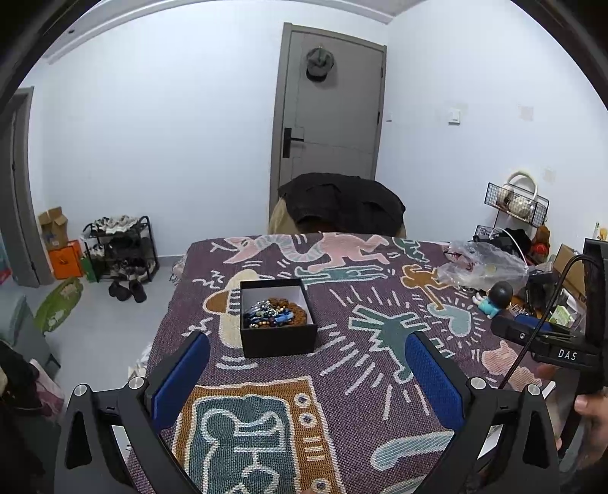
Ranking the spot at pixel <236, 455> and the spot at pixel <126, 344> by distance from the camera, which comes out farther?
spot at pixel <126, 344>

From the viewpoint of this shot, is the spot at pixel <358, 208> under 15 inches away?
No

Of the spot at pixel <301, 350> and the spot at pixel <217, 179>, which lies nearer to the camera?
spot at pixel <301, 350>

